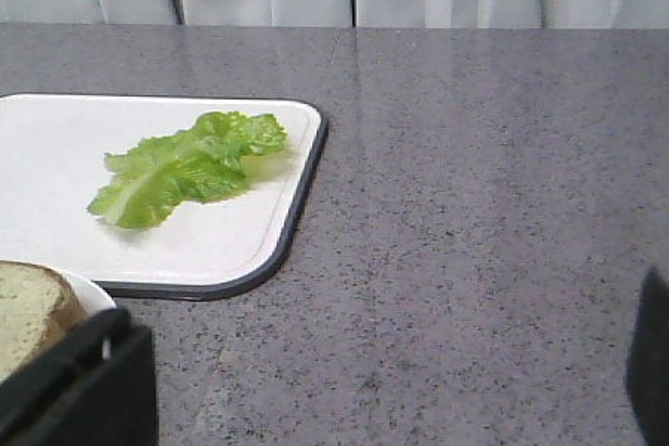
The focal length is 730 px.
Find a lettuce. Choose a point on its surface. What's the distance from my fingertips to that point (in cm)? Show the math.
Where the fingertips would meet: pixel (392, 354), depth ~ 11.7 cm
Lettuce: pixel (194, 164), depth ~ 52.6 cm
Forward = object depth - fingertip depth = 52.6 - 11.7 = 40.9 cm
Right of the fingertips ~ -13.2 cm
Down from the fingertips ~ -2.4 cm
Total distance = sqrt(forward**2 + right**2 + down**2) = sqrt(40.9**2 + (-13.2)**2 + (-2.4)**2) = 43.0 cm
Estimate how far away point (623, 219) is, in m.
0.492
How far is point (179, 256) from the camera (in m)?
0.464
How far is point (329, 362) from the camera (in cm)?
39.4
